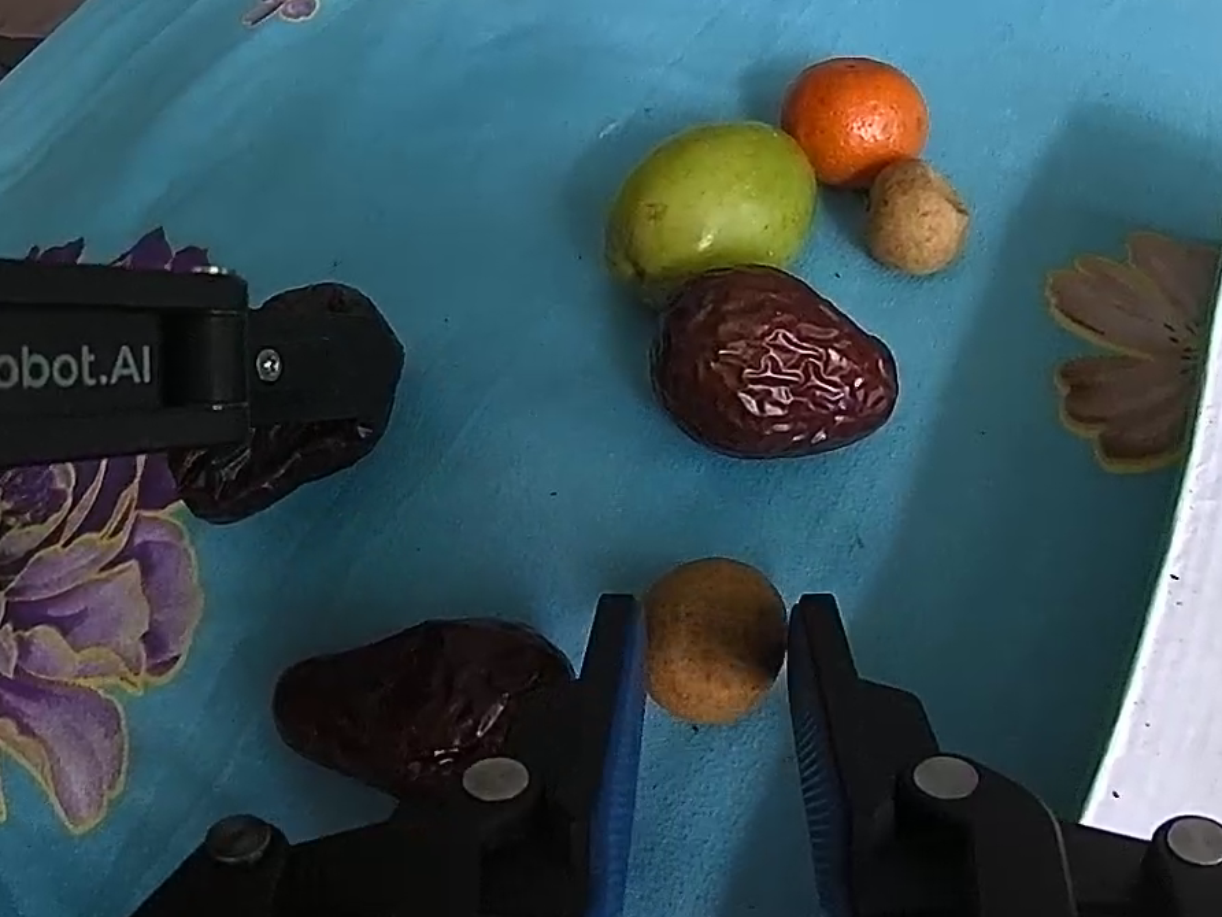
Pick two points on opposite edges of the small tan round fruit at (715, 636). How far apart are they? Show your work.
True span: about 2.7 cm
Edge pixels: (715, 558), (715, 724)
Apparent span = 724 - 558 = 166 px
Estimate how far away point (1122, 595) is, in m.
0.137
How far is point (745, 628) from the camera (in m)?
0.123
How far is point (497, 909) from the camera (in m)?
0.063
